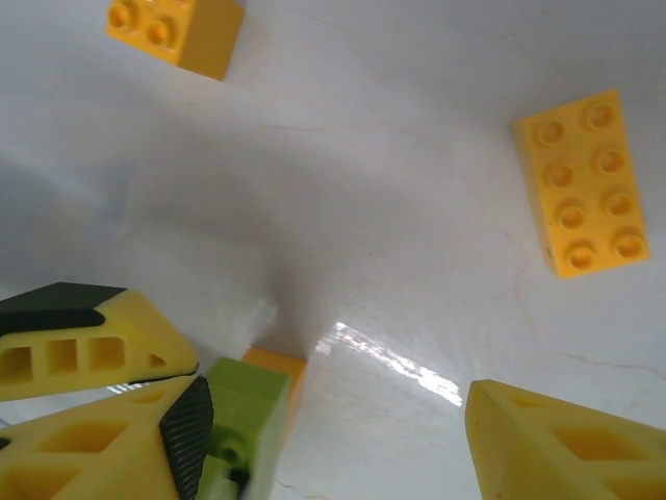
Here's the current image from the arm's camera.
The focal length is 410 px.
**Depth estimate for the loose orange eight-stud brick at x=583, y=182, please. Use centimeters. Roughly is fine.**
Approximately 15 centimeters.

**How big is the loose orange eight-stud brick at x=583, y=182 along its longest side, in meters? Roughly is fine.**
Somewhere around 0.06 meters.

